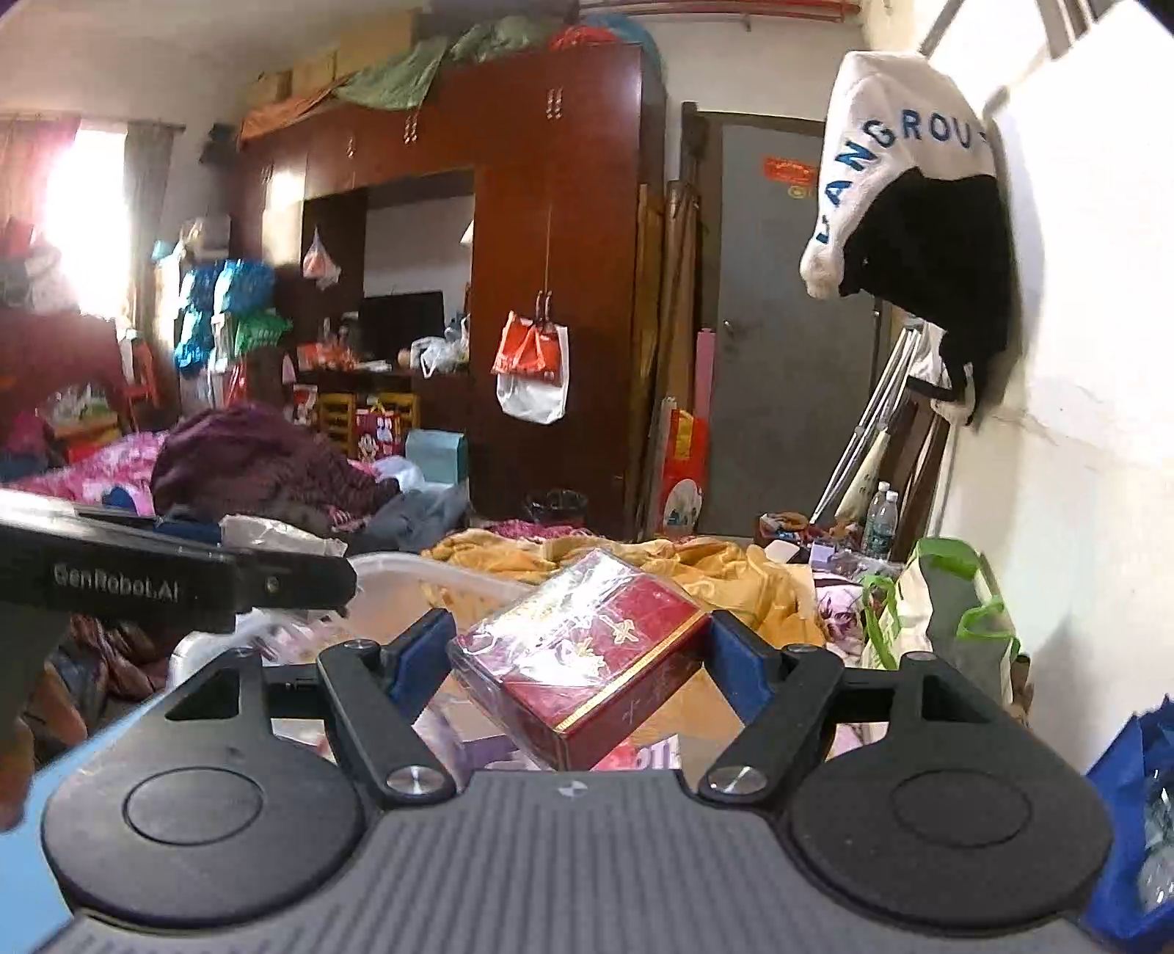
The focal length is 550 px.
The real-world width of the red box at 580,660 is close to five centimetres.
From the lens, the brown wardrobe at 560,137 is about two hundred six centimetres away.
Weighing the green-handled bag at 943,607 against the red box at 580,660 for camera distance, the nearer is the red box.
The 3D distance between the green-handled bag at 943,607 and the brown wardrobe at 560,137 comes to two hundred thirty-three centimetres.
